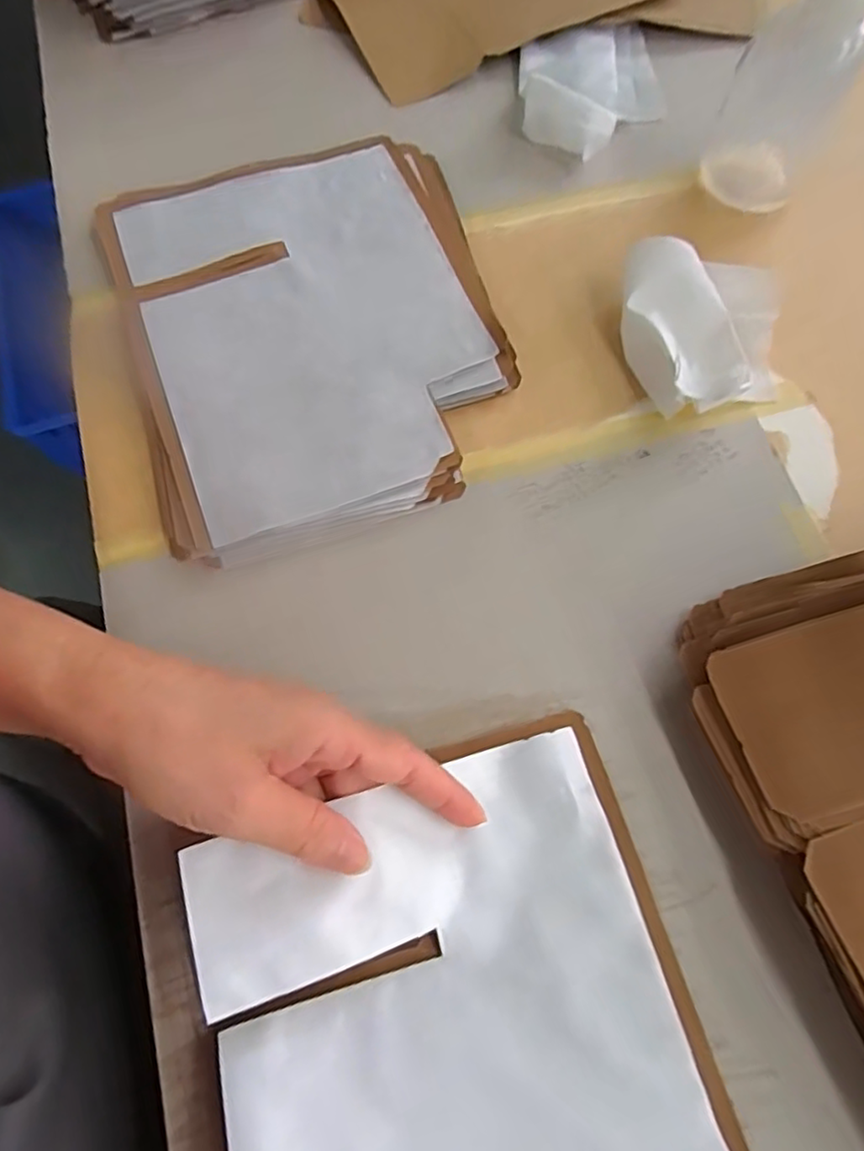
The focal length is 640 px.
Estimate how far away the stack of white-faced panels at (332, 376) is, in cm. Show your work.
Edge pixels: (273, 160), (357, 521)
True span ≈ 21.4 cm
Span in pixels = √((357 - 273)² + (521 - 160)²) = 371 px
Depth = focal length · true span / span in pixels = 640 · 21.4 / 371 = 36.9 cm
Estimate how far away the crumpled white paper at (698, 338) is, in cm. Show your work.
Edge pixels: (669, 236), (669, 417)
True span ≈ 10.3 cm
Span in pixels = 417 - 236 = 181 px
Depth = focal length · true span / span in pixels = 640 · 10.3 / 181 = 36.4 cm
